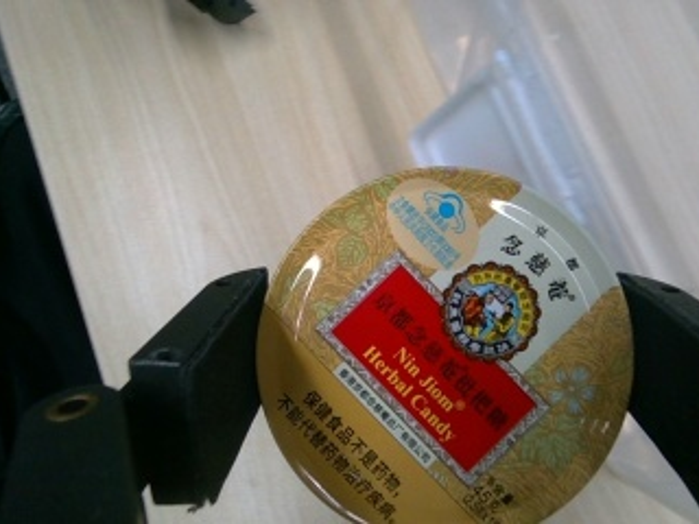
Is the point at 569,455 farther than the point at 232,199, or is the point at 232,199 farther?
the point at 232,199

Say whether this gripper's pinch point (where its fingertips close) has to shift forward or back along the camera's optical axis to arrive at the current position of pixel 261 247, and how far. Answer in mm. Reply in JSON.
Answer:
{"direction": "forward", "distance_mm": 130}

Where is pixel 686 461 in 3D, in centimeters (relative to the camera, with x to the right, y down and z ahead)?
(5.1, 3.0, 6.7)

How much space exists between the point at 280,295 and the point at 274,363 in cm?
1.1

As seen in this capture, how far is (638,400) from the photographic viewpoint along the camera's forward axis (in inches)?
3.09

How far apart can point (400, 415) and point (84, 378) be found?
0.285m

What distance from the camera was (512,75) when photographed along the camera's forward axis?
0.819 ft

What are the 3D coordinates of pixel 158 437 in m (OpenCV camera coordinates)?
(-0.025, 0.023, 0.065)

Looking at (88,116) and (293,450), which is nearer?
(293,450)

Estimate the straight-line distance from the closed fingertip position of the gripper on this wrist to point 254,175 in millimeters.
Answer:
160

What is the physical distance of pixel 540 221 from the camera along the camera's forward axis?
7.4 centimetres

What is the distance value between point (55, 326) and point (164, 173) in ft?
0.428

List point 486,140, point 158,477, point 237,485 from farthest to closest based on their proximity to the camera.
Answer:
point 486,140 → point 237,485 → point 158,477

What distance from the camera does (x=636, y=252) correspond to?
9.03 inches

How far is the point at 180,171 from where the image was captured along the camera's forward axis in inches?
9.89

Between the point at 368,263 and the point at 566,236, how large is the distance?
3.2 centimetres

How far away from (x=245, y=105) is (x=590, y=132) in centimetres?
18.3

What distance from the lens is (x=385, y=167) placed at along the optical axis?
0.802ft

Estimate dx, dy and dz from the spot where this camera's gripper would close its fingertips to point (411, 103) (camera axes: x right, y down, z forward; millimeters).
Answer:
(15, -91, 139)

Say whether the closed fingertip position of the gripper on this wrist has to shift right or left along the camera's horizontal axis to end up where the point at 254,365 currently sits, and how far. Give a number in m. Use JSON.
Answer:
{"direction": "left", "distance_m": 0.035}

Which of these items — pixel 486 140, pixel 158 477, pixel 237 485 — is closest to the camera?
pixel 158 477

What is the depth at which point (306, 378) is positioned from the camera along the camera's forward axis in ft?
0.248

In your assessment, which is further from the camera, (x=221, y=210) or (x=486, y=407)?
(x=221, y=210)

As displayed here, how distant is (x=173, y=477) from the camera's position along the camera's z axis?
0.220 ft

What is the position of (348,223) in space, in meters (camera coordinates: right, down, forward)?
(0.000, -0.006, 0.076)

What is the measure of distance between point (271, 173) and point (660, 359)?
206 mm

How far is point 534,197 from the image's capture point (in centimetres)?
7.4
